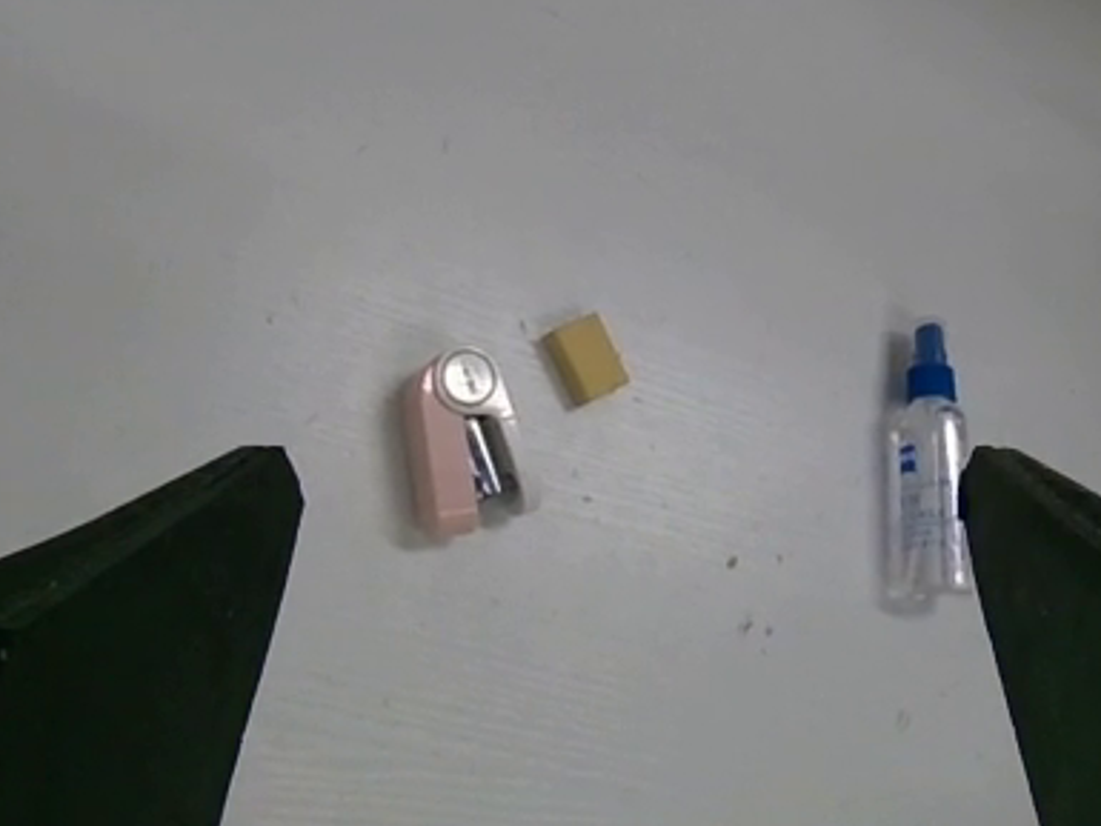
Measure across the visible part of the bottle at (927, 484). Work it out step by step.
Actual size: about 12.8 cm
Endpoints: (927, 324), (927, 598)
Apparent size = 598 - 324 = 274 px
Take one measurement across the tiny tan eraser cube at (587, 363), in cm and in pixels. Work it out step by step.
Actual size: about 3.3 cm
Endpoints: (567, 322), (604, 397)
Apparent size = sqrt((604 - 567)^2 + (397 - 322)^2) = 84 px
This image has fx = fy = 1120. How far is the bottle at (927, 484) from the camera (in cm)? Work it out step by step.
Depth = focal length * actual size / apparent size = 1120 * 12.8 / 274 = 52.3 cm
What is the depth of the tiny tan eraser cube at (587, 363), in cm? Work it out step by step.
Depth = focal length * actual size / apparent size = 1120 * 3.3 / 84 = 44.0 cm
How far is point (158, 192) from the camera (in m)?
0.39
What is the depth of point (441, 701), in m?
0.39
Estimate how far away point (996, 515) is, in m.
0.14
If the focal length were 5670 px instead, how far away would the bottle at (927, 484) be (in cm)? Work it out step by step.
Depth = focal length * actual size / apparent size = 5670 * 12.8 / 274 = 264.9 cm
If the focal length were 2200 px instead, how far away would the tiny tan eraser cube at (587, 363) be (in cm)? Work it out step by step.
Depth = focal length * actual size / apparent size = 2200 * 3.3 / 84 = 86.4 cm
